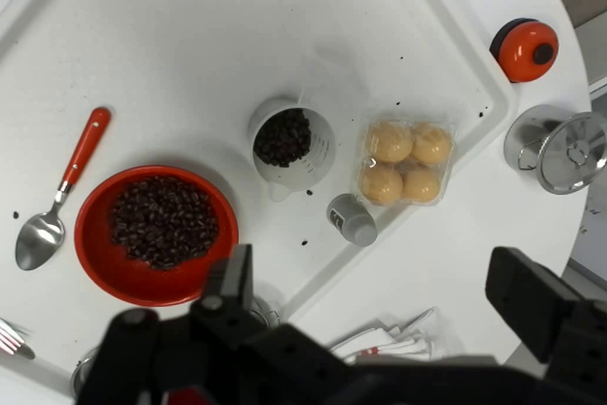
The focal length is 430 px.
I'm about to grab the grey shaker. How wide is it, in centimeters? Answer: 4.3 centimeters.
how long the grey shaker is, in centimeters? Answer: 7.4 centimeters.
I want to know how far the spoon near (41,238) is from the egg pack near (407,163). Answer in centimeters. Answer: 41.9 centimeters.
